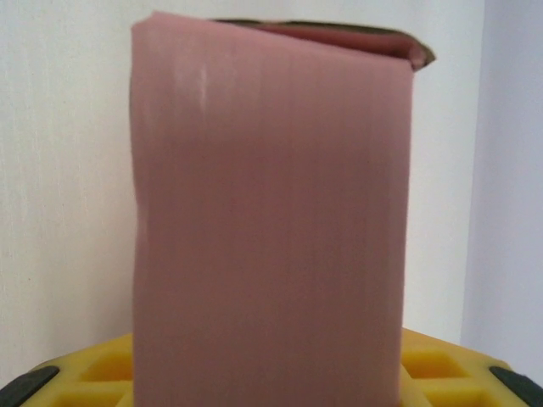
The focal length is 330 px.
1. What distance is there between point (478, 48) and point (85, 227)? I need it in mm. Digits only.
422
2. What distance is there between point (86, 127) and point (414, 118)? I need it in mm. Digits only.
242
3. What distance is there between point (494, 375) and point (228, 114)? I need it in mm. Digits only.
68
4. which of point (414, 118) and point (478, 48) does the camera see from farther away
point (478, 48)
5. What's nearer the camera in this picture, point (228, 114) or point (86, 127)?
point (228, 114)
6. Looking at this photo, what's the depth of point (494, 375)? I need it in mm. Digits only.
61
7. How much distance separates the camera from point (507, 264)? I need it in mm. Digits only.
411
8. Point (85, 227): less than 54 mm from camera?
no
